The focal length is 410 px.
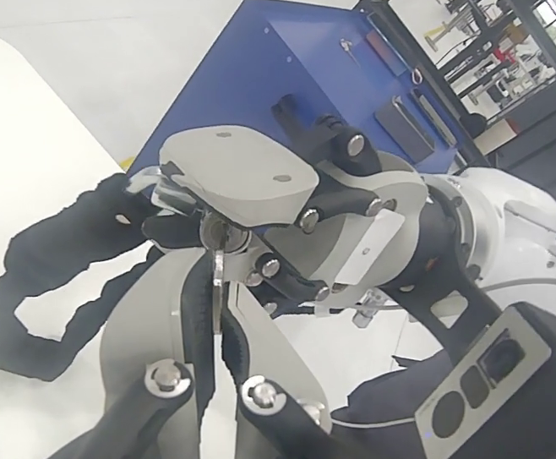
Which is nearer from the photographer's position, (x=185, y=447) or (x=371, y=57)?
(x=185, y=447)

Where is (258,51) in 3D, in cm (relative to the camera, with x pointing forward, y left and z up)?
(59.8, 2.9, 24.5)

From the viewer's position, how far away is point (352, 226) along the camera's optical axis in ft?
0.574

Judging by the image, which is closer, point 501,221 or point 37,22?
point 501,221

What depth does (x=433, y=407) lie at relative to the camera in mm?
162

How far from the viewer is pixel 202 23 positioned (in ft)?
7.597

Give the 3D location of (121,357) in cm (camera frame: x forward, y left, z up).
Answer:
(9.4, 3.9, -3.2)

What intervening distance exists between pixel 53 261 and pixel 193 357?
14.9cm

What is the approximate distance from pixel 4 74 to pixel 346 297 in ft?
1.551

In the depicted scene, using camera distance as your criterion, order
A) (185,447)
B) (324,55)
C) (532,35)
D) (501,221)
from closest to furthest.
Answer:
(185,447) → (501,221) → (324,55) → (532,35)

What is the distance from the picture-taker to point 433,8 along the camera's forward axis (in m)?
5.516

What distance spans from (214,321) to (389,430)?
64.4cm

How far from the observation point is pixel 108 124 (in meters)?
1.419

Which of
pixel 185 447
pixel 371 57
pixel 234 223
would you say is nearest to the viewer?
pixel 185 447

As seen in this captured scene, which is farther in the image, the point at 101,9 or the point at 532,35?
the point at 101,9

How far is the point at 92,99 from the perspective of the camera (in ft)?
4.700

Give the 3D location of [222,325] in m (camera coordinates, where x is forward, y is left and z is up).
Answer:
(0.114, 0.016, -0.028)

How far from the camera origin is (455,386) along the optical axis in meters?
0.157

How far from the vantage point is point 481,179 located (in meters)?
0.264

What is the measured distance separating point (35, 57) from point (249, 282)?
1.567 meters

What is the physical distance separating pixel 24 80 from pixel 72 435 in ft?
1.337

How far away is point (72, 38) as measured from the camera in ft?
5.027

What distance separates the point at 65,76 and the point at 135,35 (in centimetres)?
53.1
